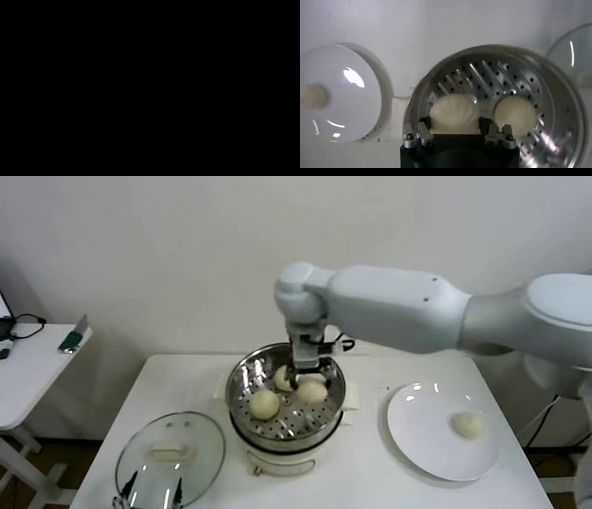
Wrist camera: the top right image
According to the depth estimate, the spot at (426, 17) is 43 centimeters from the camera.
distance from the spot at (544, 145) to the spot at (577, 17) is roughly 35 centimeters
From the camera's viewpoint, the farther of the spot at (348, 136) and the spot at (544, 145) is the spot at (348, 136).
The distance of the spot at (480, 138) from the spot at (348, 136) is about 53 centimeters.
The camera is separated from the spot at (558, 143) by 28 centimeters.
